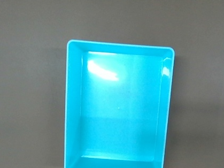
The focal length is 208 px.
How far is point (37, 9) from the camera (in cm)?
53.7
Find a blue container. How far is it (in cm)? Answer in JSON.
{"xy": [117, 113], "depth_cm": 58.7}
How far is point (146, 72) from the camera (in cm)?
57.1
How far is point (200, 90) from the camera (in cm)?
58.3
